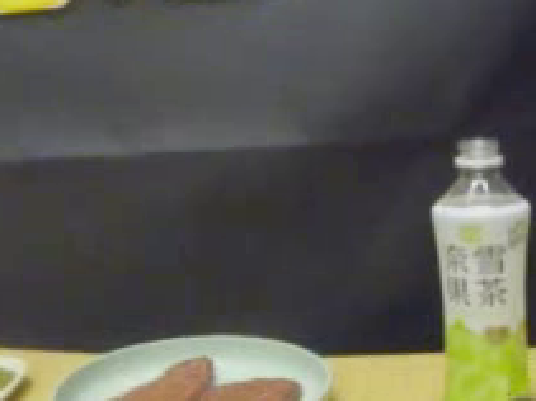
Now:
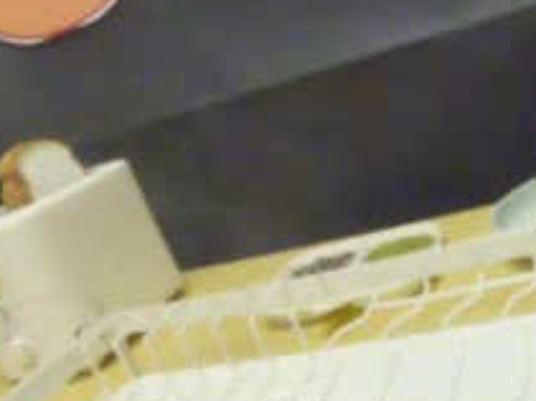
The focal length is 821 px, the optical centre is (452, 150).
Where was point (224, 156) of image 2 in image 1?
out of view
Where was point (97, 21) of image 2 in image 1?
out of view
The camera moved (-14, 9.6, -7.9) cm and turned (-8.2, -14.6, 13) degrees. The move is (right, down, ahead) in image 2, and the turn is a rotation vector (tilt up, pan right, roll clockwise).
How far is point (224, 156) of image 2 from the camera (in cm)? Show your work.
Same point in image 1: out of view, so can't triangulate
Estimated depth ≈ 95.9 cm
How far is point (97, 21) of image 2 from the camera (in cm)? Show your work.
Same point in image 1: out of view, so can't triangulate
Estimated depth ≈ 95.4 cm
